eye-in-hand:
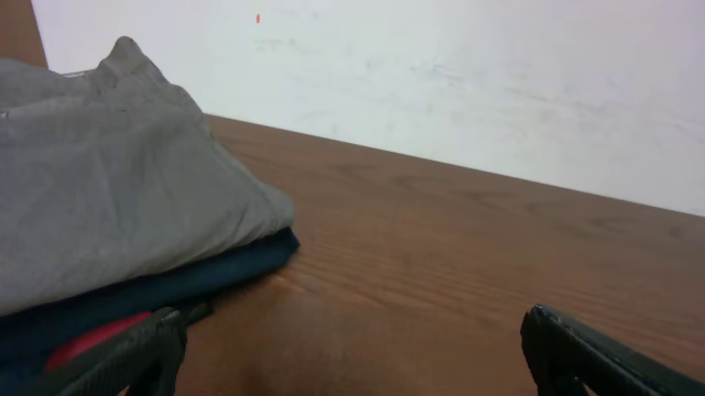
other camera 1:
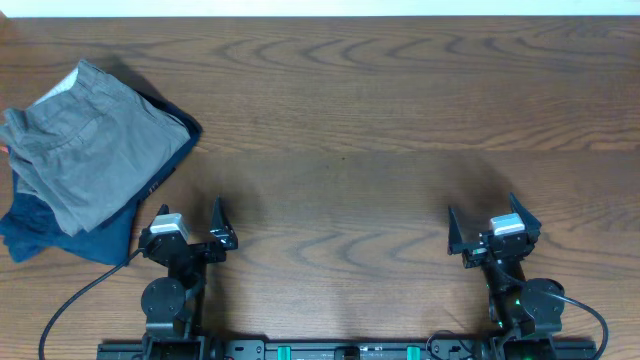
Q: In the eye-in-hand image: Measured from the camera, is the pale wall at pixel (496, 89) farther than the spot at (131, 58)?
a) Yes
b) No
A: a
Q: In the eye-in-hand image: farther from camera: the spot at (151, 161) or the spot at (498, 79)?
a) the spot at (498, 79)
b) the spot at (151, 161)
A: a
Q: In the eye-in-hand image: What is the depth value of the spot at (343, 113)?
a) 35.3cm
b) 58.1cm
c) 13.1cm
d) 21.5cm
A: b
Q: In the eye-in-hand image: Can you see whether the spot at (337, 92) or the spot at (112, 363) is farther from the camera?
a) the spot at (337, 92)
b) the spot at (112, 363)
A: a
